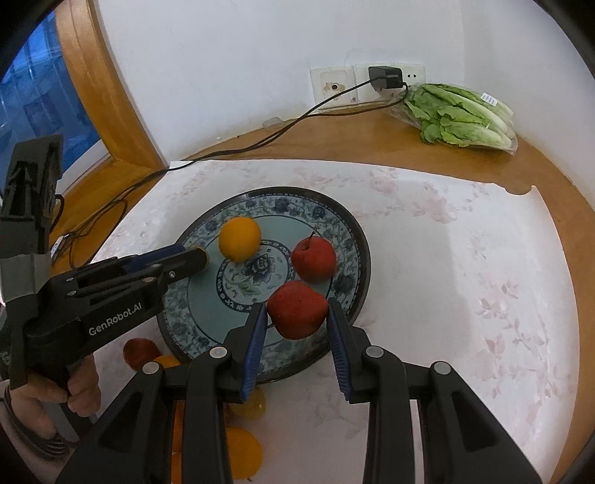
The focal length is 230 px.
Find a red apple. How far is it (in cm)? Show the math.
Location: (298, 309)
Endpoints: (275, 291), (317, 329)
Apparent size = √((317 - 275)² + (329 - 291)²) = 57 px
Physical size ≈ 2.8 cm
Distance from the camera = focal length · physical size / apparent size = 230 · 2.8 / 57 = 11.3 cm
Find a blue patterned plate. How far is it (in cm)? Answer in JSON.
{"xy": [205, 305], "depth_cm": 16.9}
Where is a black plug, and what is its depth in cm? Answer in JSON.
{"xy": [385, 77], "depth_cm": 29.2}
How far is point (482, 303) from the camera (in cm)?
12.4
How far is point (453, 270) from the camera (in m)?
0.146
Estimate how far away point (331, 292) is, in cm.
15.4
